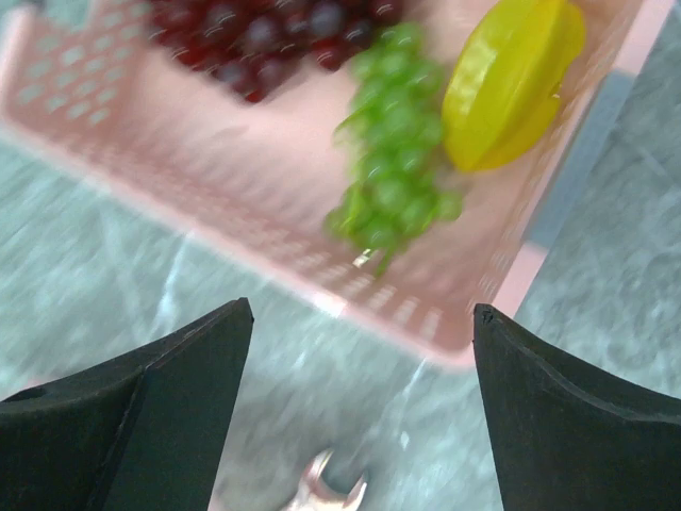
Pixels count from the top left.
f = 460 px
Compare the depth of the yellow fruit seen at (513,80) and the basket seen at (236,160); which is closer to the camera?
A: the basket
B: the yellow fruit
B
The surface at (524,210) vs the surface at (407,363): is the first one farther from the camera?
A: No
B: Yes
A
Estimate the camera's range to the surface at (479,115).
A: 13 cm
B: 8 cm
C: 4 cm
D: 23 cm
D
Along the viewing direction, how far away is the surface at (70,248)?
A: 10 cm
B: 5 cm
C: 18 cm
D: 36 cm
D
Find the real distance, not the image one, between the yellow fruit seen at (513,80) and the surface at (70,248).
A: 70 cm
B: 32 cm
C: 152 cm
B
